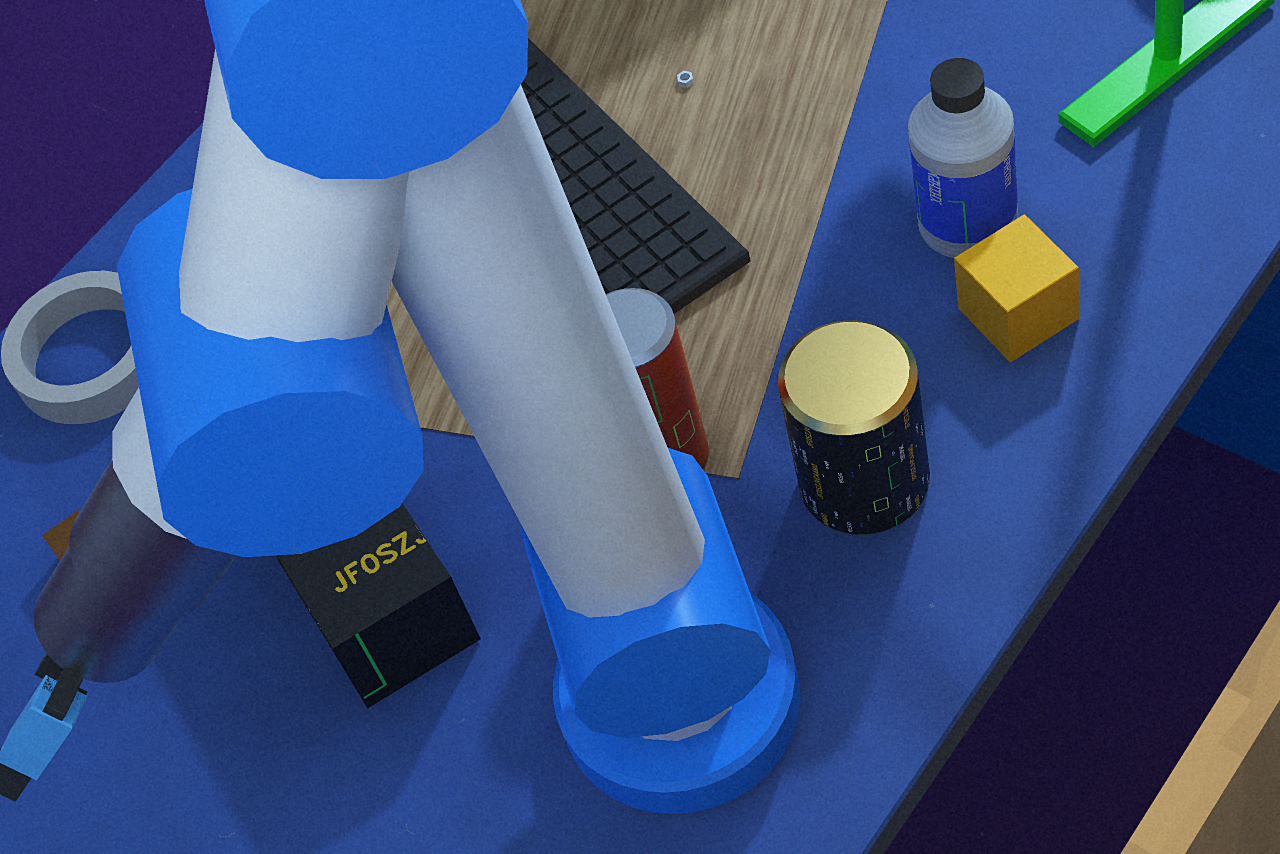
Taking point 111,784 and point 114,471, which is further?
point 111,784

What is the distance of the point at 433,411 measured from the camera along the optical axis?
135.8 cm

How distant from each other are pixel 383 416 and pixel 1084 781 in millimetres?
1339

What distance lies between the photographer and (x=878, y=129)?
142.2 centimetres

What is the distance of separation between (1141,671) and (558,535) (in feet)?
3.901

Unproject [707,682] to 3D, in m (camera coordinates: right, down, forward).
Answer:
(0.033, 0.124, 1.097)

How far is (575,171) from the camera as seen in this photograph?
142.2 cm

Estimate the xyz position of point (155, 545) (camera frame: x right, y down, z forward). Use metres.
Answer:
(-0.193, 0.047, 0.896)

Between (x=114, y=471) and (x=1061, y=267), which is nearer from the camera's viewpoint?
(x=114, y=471)

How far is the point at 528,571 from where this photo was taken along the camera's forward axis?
1.285 meters

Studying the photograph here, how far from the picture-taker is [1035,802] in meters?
2.014

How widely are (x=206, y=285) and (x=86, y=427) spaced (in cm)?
62.7

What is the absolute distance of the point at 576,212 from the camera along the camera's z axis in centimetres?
140.3

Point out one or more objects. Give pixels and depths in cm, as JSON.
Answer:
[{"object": "block", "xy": [1017, 287], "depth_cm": 127.5}, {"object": "bottle", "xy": [962, 159], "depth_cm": 128.1}]

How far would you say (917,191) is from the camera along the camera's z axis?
133.3 cm

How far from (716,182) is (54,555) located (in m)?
0.466

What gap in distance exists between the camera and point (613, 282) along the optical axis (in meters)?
1.367

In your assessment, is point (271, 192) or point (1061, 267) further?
point (1061, 267)
